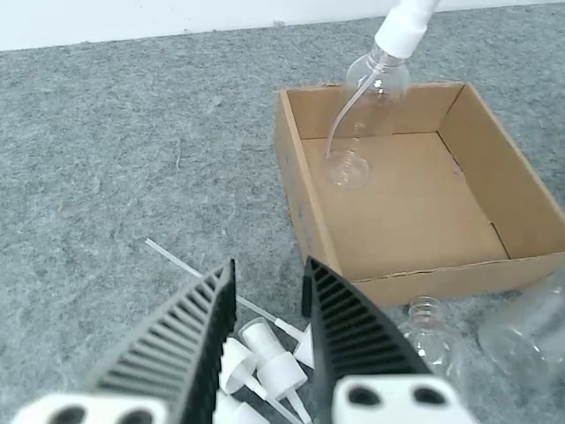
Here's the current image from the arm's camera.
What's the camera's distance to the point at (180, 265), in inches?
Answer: Roughly 11.7 in.
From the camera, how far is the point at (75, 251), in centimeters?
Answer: That's 29.6 cm.
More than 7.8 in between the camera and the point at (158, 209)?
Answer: yes
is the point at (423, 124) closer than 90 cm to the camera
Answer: yes
